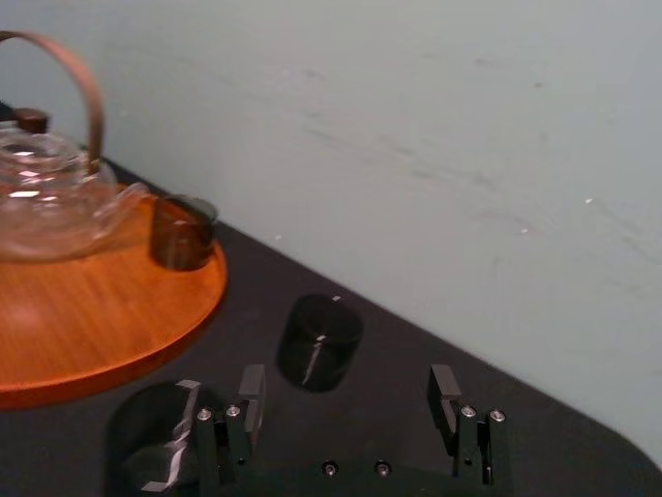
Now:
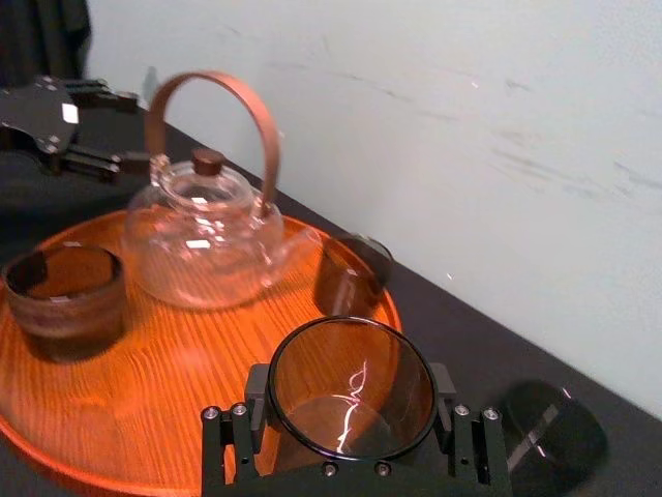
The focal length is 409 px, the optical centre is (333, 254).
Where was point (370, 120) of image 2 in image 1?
[204, 100]
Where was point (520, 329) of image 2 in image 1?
[334, 275]
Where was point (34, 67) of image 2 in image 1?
out of view
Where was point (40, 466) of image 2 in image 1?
out of view
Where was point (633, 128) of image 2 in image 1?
[391, 111]
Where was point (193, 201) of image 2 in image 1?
[17, 155]
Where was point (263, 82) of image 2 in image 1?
[100, 60]
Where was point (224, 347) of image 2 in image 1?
[55, 290]
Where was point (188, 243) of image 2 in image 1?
[13, 195]
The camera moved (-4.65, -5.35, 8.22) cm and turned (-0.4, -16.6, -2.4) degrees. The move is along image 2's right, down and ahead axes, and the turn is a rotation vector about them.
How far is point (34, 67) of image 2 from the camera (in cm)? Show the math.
Same point in image 1: out of view, so can't triangulate
Depth ≈ 83.6 cm
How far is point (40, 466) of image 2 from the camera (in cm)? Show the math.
Same point in image 1: out of view, so can't triangulate
Depth ≈ 22.1 cm
